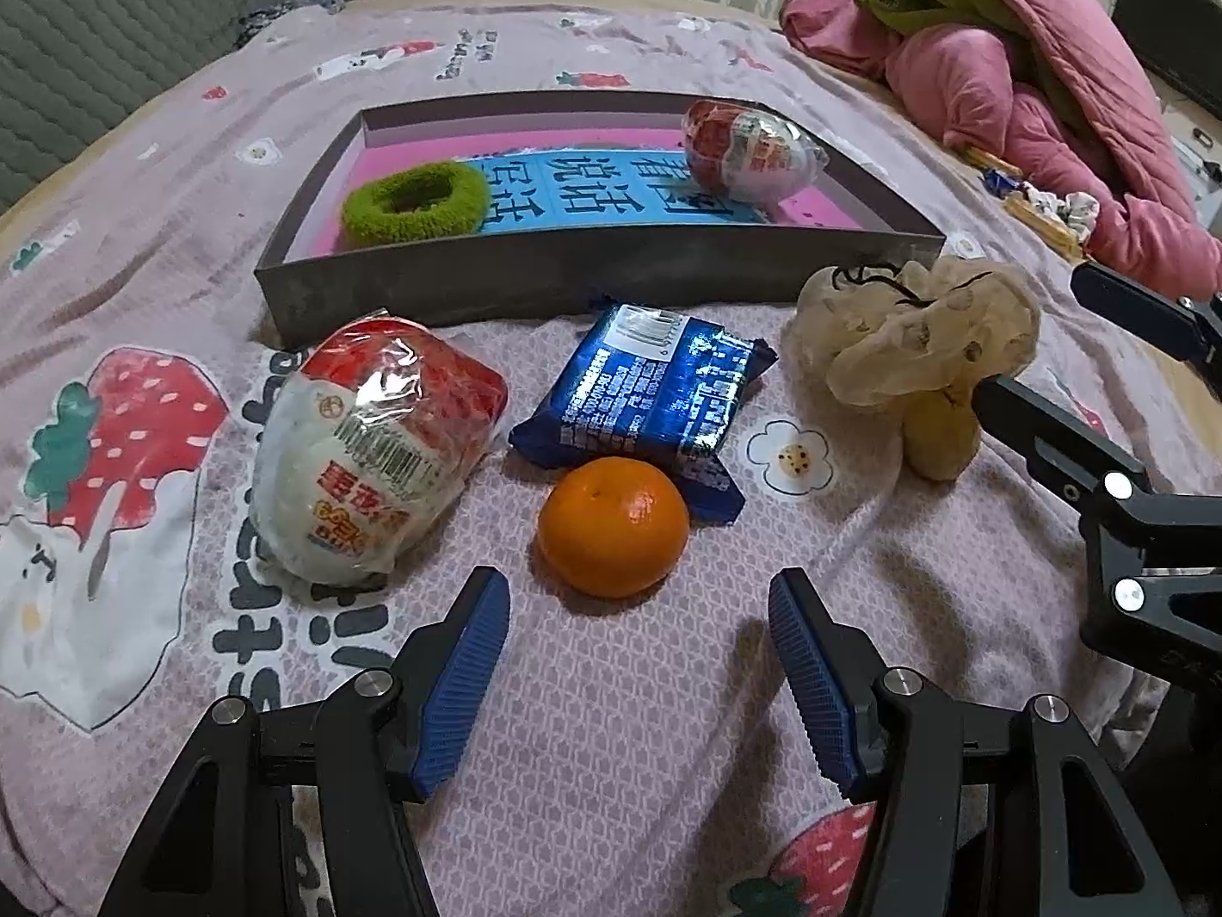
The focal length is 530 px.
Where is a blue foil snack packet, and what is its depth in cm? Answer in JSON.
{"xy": [650, 387], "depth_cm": 15.1}
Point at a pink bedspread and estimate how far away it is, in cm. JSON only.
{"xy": [635, 775], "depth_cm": 10.4}
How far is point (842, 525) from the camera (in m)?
0.16
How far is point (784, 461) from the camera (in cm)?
17.0
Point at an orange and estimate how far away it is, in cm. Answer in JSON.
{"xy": [616, 523], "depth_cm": 12.5}
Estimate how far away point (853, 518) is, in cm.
15.5
